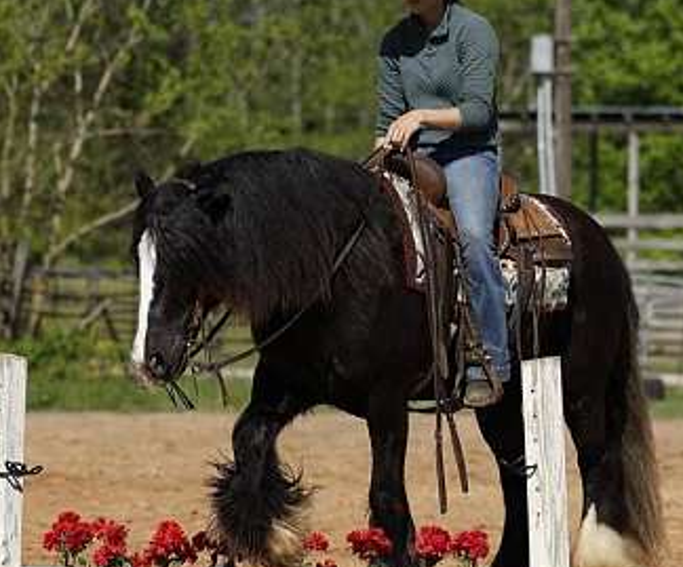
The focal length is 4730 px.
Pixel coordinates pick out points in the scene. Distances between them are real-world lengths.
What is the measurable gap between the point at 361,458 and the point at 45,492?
6.64 metres

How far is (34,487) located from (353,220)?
13.2m

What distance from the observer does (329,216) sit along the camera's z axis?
58.8 feet

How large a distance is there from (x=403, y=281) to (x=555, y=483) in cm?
141

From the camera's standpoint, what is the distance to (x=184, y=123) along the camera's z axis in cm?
5902

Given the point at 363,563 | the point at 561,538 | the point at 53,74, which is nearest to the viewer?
the point at 561,538

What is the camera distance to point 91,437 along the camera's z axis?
39.7 m

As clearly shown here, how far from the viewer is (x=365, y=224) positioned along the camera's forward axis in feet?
60.3

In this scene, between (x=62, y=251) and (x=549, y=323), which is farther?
(x=62, y=251)

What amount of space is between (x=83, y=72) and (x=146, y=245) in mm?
42061

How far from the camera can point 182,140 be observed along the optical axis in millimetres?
59618

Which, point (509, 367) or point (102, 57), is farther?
point (102, 57)

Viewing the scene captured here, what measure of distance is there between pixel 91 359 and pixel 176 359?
35956 mm

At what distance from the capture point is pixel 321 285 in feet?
58.3

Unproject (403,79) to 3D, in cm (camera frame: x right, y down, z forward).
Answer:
(25, -84, 1936)

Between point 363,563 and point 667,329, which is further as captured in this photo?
point 667,329

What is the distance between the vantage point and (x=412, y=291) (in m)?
18.7

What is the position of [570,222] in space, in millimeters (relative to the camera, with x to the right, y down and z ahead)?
(1001, -268, 20691)

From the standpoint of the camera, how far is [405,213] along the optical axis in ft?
61.7

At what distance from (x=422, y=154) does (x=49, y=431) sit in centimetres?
2168

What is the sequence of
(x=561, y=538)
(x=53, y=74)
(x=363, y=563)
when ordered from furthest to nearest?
(x=53, y=74) → (x=363, y=563) → (x=561, y=538)

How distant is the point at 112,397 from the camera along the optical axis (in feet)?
158

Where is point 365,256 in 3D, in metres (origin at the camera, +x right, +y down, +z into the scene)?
(0.09, -0.11, 18.30)
